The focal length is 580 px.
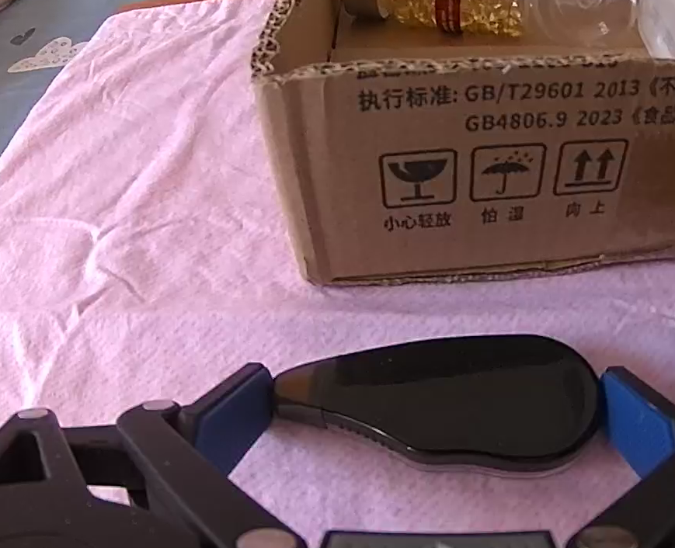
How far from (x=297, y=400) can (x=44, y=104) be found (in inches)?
10.05

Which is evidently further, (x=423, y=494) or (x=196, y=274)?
(x=196, y=274)

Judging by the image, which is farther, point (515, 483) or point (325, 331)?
point (325, 331)

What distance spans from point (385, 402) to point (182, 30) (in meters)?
0.291

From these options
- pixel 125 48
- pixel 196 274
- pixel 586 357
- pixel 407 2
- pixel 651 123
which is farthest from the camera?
pixel 125 48

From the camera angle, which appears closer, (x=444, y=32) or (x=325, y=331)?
(x=325, y=331)

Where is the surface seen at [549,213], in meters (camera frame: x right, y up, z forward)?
(0.061, 0.017, 0.159)

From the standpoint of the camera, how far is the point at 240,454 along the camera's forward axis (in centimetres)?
13.5

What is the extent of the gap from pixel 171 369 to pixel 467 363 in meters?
0.089

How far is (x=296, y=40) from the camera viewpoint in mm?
171

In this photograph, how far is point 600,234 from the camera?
0.166 metres

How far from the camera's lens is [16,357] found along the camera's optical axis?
0.180m

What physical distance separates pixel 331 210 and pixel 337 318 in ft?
0.111

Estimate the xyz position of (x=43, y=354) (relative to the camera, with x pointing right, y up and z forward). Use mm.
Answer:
(-102, -28, 180)

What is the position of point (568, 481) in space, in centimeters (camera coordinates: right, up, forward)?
(5.7, -5.5, 13.4)

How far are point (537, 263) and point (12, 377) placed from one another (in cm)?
18.0

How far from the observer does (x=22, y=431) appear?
0.294 ft

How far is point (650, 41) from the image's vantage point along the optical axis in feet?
0.757

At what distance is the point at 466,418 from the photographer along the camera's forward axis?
0.137m

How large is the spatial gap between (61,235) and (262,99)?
130mm

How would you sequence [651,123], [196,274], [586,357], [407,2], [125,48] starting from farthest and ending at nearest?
[125,48] → [407,2] → [196,274] → [586,357] → [651,123]

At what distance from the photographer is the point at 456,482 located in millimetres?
139

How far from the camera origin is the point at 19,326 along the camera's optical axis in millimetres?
188
